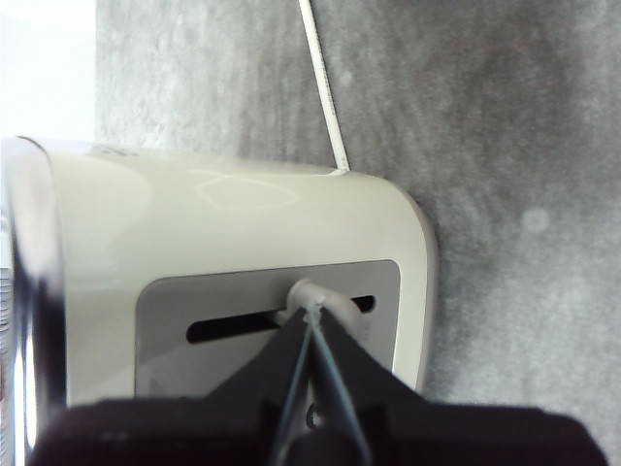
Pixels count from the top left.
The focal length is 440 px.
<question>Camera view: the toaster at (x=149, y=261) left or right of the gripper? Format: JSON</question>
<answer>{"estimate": "left"}</answer>
